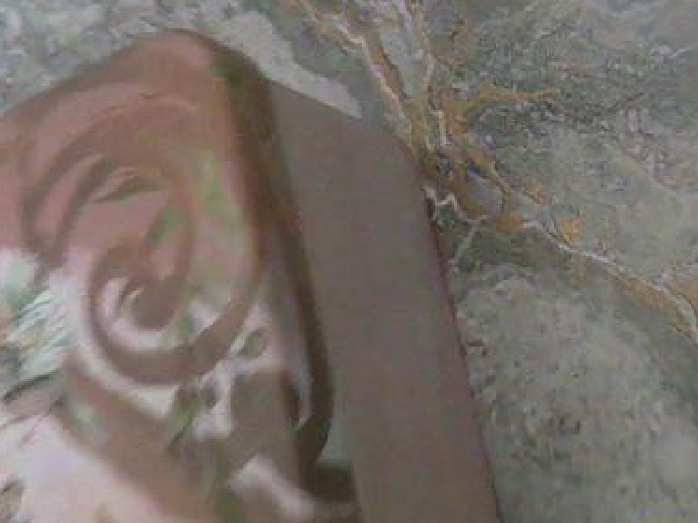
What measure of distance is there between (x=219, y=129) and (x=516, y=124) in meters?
0.090

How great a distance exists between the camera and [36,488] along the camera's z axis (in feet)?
0.470

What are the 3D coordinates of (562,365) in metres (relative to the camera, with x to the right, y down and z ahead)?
(0.053, 0.026, 0.177)

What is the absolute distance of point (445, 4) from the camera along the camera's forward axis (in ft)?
0.644

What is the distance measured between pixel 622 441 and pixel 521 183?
0.223ft

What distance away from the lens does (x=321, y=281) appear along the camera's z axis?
0.417ft

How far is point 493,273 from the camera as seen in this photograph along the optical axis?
18.7 centimetres

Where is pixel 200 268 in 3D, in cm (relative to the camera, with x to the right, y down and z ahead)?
(-2.5, 0.1, 12.4)

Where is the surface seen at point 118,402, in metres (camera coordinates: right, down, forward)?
(-0.041, 0.025, 0.133)

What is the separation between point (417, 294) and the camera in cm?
16.8

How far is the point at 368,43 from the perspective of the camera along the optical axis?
20.7cm

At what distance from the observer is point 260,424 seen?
0.117m

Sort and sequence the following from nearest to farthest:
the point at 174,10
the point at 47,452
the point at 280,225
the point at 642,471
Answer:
the point at 280,225 → the point at 47,452 → the point at 642,471 → the point at 174,10

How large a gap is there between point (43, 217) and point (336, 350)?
6.4cm

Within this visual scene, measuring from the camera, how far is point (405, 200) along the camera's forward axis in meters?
0.180

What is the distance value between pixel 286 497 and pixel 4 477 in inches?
2.70

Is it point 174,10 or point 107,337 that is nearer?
point 107,337

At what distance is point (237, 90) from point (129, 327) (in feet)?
0.150

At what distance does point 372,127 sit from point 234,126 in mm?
58

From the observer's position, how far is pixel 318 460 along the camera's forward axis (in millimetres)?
116

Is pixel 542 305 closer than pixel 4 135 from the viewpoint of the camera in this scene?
No

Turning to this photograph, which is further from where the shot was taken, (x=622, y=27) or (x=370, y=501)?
(x=622, y=27)

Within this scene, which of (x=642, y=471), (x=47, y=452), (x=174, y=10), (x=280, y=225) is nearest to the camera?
(x=280, y=225)
